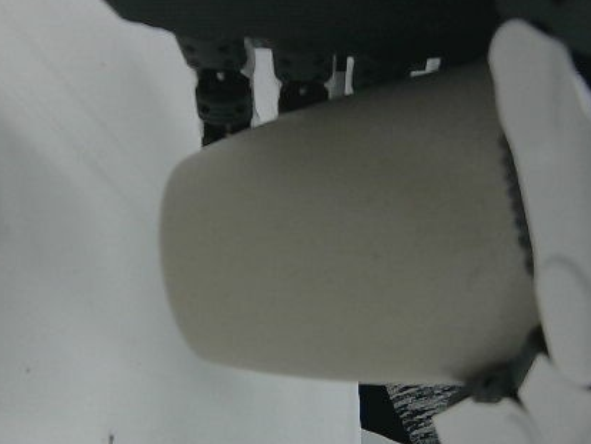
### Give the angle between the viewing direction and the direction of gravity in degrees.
78 deg.

